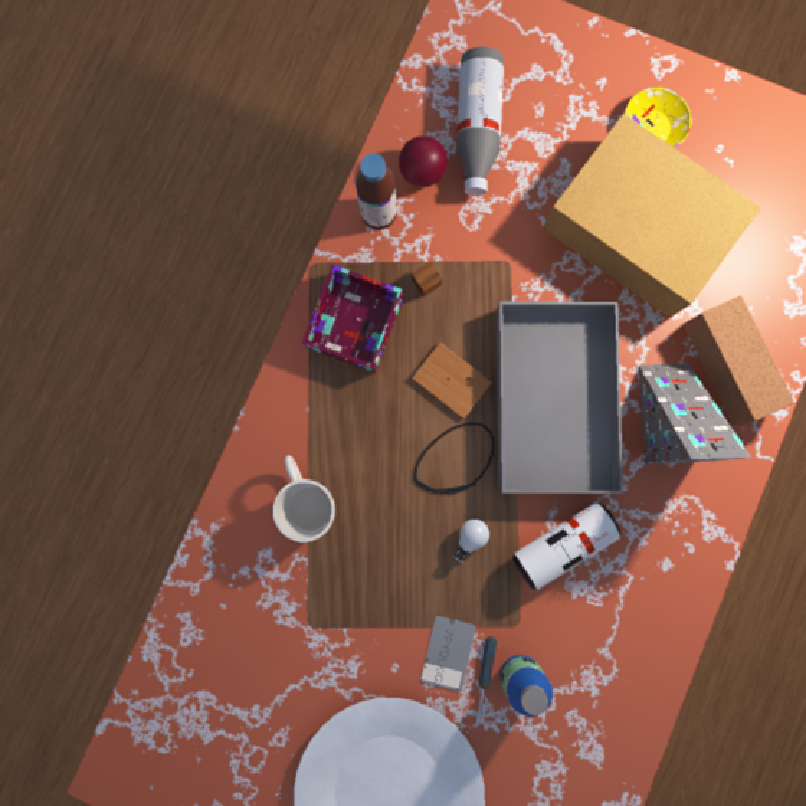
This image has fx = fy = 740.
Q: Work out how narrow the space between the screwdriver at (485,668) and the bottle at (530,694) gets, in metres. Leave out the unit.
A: 0.011
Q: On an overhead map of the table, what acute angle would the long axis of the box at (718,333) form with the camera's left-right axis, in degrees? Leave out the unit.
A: 66
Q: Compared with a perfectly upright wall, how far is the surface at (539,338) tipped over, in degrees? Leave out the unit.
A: 90
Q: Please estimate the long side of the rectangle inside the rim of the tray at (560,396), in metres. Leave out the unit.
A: 0.241
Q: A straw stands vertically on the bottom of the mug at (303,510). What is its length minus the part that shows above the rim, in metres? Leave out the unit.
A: 0.060
